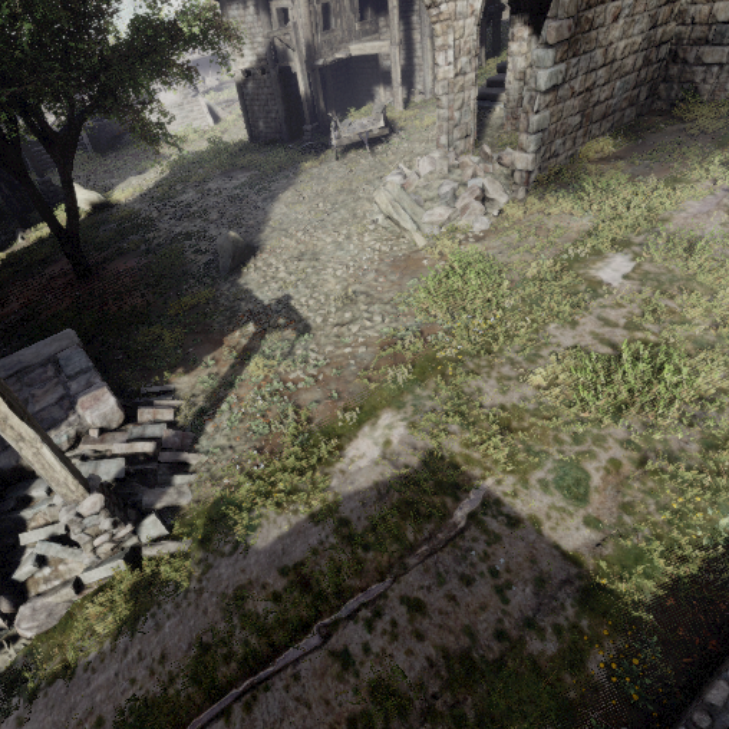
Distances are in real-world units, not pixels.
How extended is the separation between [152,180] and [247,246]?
12.7 meters

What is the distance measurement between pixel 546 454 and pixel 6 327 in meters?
14.6

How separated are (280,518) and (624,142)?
1270 centimetres

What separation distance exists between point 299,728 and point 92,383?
6.57 m

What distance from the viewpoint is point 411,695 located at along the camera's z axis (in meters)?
4.64

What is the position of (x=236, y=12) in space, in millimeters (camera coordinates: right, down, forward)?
(-5756, -15634, 20456)

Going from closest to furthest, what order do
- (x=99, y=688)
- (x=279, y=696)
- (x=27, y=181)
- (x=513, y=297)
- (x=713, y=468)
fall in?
(x=279, y=696) → (x=99, y=688) → (x=713, y=468) → (x=513, y=297) → (x=27, y=181)

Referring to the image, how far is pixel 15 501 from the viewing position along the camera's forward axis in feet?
22.0

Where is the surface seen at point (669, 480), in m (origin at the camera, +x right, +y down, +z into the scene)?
(3.71, 1.42, 5.80)

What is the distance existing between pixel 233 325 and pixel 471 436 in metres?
6.16

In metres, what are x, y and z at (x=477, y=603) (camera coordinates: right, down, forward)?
(1.25, 2.68, 5.17)

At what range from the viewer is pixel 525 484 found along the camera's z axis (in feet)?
20.1

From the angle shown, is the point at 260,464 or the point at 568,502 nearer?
the point at 568,502

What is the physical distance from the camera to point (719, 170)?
10.3 m

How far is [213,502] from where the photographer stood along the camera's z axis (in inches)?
273

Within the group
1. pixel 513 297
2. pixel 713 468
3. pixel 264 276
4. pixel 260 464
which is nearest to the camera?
pixel 713 468

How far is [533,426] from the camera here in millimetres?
6755

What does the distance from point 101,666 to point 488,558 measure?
15.9 ft

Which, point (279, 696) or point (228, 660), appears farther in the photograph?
point (228, 660)

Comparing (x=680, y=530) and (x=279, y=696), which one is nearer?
(x=279, y=696)

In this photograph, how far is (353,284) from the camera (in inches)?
414

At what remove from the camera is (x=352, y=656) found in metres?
5.01

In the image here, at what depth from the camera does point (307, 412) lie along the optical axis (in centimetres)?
782
